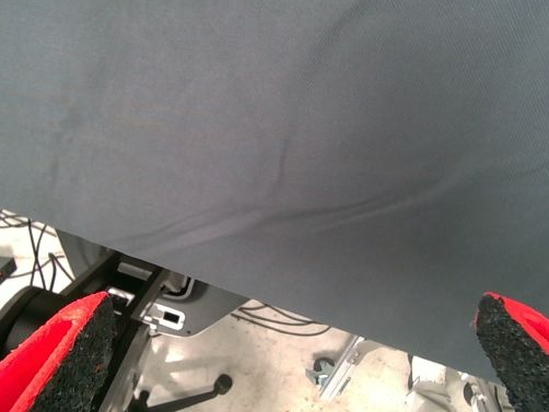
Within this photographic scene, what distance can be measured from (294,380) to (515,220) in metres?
1.495

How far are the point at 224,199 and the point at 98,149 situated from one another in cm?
7.2

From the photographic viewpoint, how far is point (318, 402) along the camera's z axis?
1611 mm

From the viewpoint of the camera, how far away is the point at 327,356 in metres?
1.493

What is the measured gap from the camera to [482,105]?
0.641 feet

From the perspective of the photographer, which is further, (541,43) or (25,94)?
(25,94)

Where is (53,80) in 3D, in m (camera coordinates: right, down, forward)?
(-0.110, -0.063, 0.204)

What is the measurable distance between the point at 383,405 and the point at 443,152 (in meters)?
1.614

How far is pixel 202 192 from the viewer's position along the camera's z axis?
22.7 centimetres

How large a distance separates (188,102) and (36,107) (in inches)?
3.19

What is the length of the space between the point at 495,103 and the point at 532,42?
2.7cm

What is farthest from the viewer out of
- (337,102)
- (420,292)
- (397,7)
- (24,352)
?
(420,292)

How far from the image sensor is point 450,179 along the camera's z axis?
0.213 metres

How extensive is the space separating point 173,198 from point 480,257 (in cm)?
17.0

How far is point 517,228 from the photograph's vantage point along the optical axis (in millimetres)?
222

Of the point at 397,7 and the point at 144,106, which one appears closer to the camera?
the point at 397,7

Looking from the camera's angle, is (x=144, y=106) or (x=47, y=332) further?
(x=144, y=106)

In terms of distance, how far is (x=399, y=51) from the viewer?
188 millimetres

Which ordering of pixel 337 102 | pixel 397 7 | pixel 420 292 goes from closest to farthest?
pixel 397 7, pixel 337 102, pixel 420 292

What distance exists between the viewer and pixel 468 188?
0.703ft

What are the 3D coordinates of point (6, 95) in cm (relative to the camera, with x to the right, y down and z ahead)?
(-13.8, -5.7, 21.0)

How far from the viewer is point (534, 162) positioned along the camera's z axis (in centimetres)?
20.6

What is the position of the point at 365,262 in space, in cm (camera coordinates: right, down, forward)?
(5.1, 3.2, 23.9)
